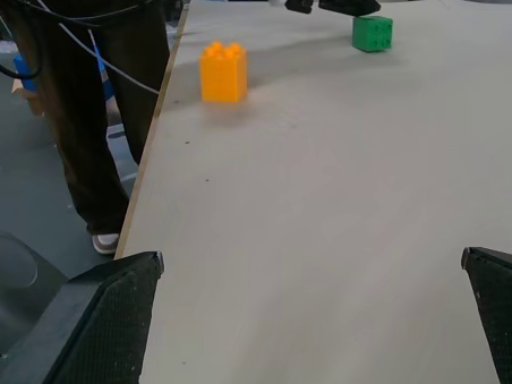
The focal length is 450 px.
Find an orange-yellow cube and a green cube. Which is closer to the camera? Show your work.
Orange-yellow cube: pixel (224, 84), depth ≈ 36.9 cm
Green cube: pixel (373, 31), depth ≈ 47.5 cm
Compare the depths: 36.9 < 47.5
Closer to the camera: orange-yellow cube
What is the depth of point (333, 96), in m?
0.393
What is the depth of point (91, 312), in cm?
6.9
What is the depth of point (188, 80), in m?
0.411
